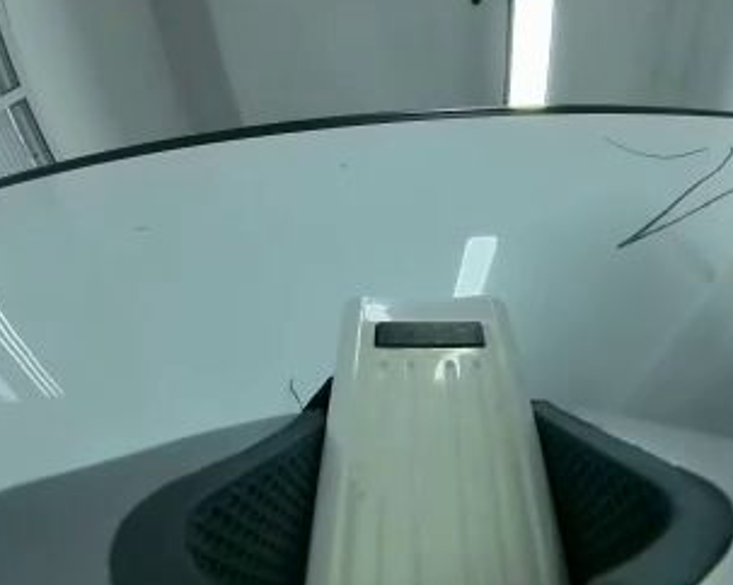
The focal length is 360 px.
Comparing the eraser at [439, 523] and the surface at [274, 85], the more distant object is the surface at [274, 85].
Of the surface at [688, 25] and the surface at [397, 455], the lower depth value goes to the surface at [397, 455].
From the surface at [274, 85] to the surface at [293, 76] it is 109 mm.
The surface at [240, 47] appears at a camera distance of 1479 mm.
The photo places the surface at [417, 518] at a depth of 70 mm.
